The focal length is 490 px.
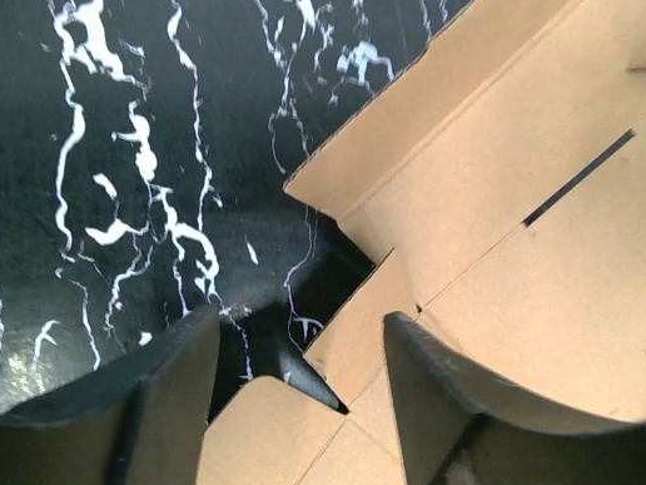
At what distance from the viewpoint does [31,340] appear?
0.615ft

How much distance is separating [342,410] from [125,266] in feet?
0.38

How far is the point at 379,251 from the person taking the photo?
8.58 inches

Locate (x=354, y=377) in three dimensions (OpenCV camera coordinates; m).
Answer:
(0.014, 0.061, 0.221)

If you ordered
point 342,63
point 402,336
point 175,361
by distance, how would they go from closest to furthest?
point 175,361 < point 402,336 < point 342,63

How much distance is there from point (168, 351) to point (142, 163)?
0.13m

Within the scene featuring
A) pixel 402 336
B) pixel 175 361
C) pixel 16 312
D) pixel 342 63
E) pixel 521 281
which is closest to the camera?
pixel 175 361

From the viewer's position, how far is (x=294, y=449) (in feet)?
0.68

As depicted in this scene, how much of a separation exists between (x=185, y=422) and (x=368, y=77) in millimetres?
197

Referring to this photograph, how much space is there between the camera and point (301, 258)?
0.748 feet

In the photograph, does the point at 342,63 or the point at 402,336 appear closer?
the point at 402,336

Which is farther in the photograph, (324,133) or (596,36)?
(324,133)

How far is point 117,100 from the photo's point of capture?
0.688 feet

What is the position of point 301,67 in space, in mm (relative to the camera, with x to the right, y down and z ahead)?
(-11, -85, 240)

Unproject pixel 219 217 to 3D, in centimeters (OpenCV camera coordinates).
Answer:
(-4.6, -1.1, 21.8)

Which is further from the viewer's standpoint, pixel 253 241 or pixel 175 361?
pixel 253 241

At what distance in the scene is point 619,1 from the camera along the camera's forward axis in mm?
195

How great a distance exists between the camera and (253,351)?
0.707 feet

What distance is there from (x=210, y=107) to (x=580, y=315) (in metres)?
0.20

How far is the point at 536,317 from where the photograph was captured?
232mm

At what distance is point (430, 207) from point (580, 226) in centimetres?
7.2

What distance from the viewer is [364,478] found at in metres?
0.22

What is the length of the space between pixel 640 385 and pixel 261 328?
0.19 metres
